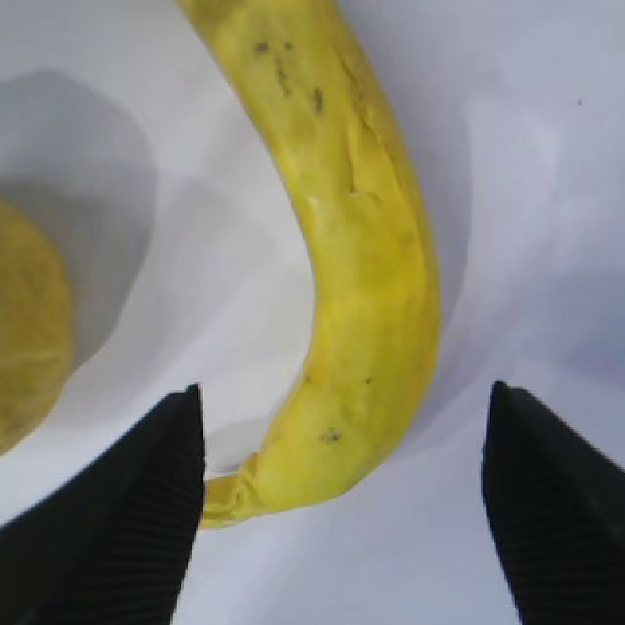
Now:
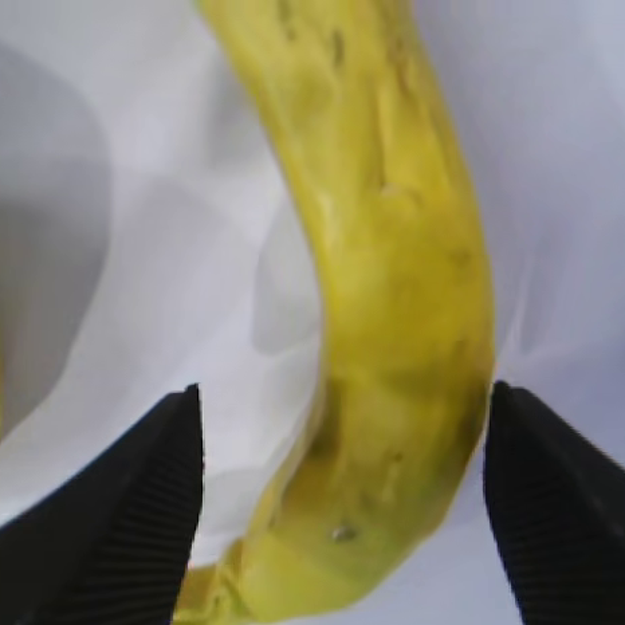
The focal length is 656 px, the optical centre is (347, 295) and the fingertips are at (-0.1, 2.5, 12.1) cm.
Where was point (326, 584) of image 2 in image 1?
[319, 475]
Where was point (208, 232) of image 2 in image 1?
[231, 219]
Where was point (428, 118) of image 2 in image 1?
[383, 145]
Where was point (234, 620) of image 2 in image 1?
[251, 508]
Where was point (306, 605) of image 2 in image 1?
[305, 493]
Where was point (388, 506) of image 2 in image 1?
[361, 414]
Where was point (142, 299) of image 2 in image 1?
[180, 269]
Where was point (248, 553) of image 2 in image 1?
[261, 460]
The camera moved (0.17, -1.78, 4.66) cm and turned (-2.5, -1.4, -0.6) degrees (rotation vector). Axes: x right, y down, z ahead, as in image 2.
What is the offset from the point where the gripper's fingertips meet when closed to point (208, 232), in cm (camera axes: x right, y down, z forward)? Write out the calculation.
Match in image 1: (231, 219)
Lens distortion: small
With the camera's turn undone = (231, 219) rotated by (2.5, 1.4, 0.6) degrees = (248, 189)
Parallax in y = 189 - 232 = -43 px
Pixels from centre = 189 - 295 = -106 px
Depth = (focal length * move down - pixels from centre * move ahead) / parallax = (656 * (-1.78) - (-106) * 4.66) / (-43) = (-1167.68 - (-493.96)) / (-43) = -673.72 / (-43) = 15.7 cm
Right of the camera = (x - centre x) * depth / focal length = (208 - 347) * 15.7 / 656 = -3.3 cm
Down from the camera = (y - centre y) * depth / focal length = (232 - 295) * 15.7 / 656 = -1.5 cm
From the fingertips = (right, down, depth) - fingertips = (-3.3, -1.5, 15.7) - (-0.1, 2.5, 12.1) = (-3.2, -4.0, 3.6) cm
Between the fingers? no
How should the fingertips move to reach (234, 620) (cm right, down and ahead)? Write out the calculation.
Match in image 1: (251, 508)
Lens distortion: small
With the camera's turn undone = (251, 508) rotated by (2.5, 1.4, 0.6) degrees = (266, 475)
Parallax in y = 475 - 620 = -145 px
Pixels from centre = 475 - 295 = 180 px
Depth = (focal length * move down - pixels from centre * move ahead) / parallax = (656 * (-1.78) - 180 * 4.66) / (-145) = (-1167.68 - 838.8) / (-145) = -2006.48 / (-145) = 13.8 cm
Right of the camera = (x - centre x) * depth / focal length = (234 - 347) * 13.8 / 656 = -2.4 cm
Down from the camera = (y - centre y) * depth / focal length = (620 - 295) * 13.8 / 656 = 6.8 cm
From the fingertips = (right, down, depth) - fingertips = (-2.4, 6.8, 13.8) - (-0.1, 2.5, 12.1) = (-2.3, 4.3, 1.7) cm
Between the fingers? no
